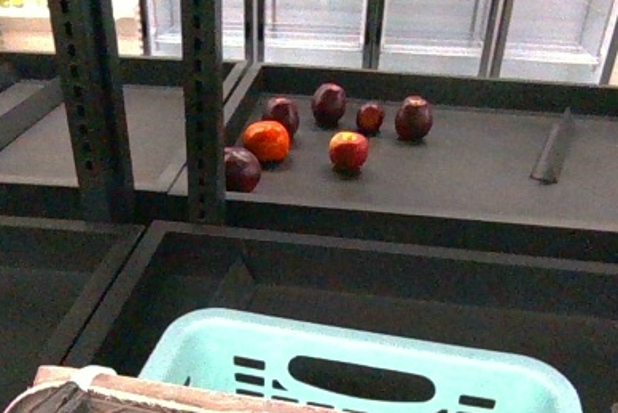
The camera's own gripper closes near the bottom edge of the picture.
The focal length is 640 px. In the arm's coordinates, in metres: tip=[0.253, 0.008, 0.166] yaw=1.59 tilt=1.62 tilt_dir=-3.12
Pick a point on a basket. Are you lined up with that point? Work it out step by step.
Basket: at (196, 346)
Spot straight below the gripper: below the image
Gap right in the image ≈ -0.068 m
Gap up in the image ≈ 0.298 m
Image right, in the arm's axes = (cos(yaw), sin(yaw)) = (cos(1.59), sin(1.59)) = (-0.019, 1.000)
Image up, in the arm's axes = (-sin(yaw), cos(yaw)) = (-1.000, -0.019)
Move = gap right · image right + gap up · image up = -0.068 · (-0.019, 1.000) + 0.298 · (-1.000, -0.019) = (-0.297, -0.074) m
Target = tip + move = (0.253, 0.008) + (-0.297, -0.074) = (-0.044, -0.066) m
Length of the move = √((-0.297)² + (-0.074)²) = 0.306 m
Lined up (within 0.02 m)? 0.306 ≥ 0.02, so no
